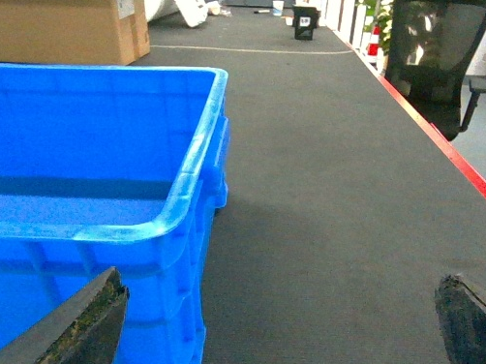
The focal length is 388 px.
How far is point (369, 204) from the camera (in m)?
0.541
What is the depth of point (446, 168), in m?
0.650
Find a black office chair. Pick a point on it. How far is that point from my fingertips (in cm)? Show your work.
Where the fingertips would meet: at (284, 281), depth ≈ 10.1 cm
Black office chair: at (435, 40), depth ≈ 203.9 cm
Forward = object depth - fingertip depth = 203.9 - 10.1 = 193.8 cm
Right of the fingertips ≈ 97.6 cm
Down from the fingertips ≈ -83.6 cm
Distance = √(forward² + right² + down²) = √(193.8² + 97.6² + (-83.6)²) = 232.5 cm
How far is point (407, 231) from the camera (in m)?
0.487
